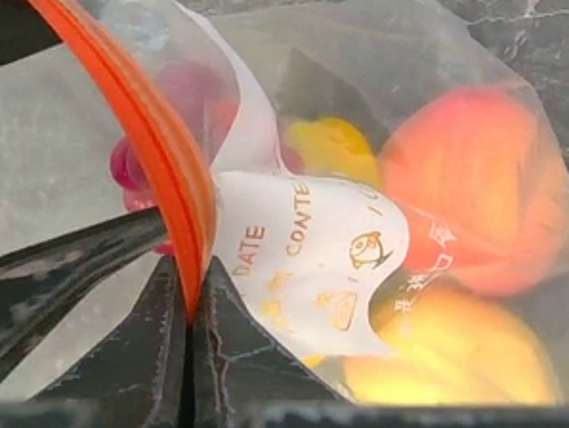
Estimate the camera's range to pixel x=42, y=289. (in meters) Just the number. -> 0.128
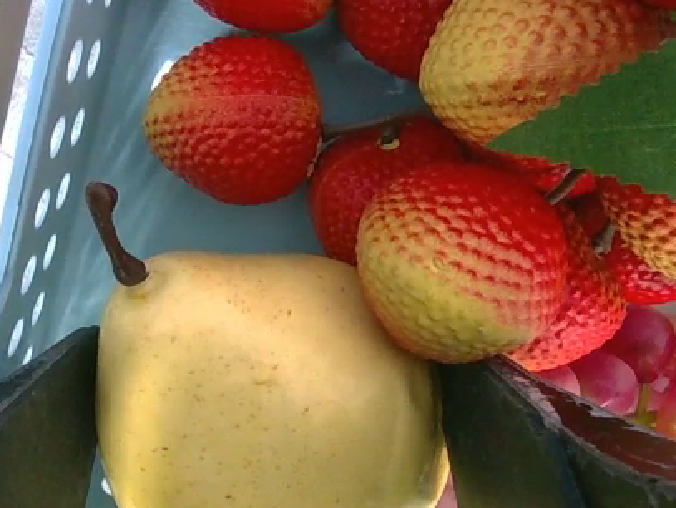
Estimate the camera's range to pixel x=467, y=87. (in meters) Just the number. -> 0.113
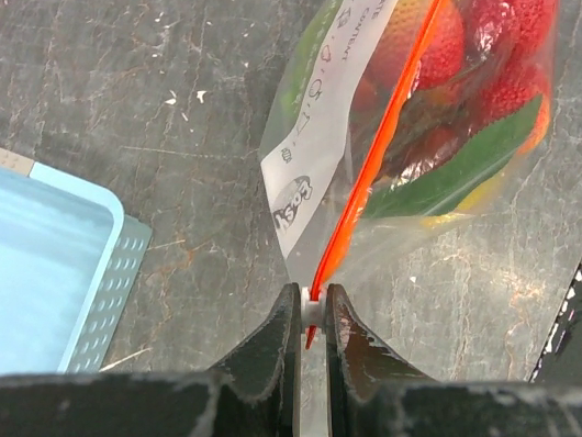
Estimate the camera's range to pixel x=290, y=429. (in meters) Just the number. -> 0.080
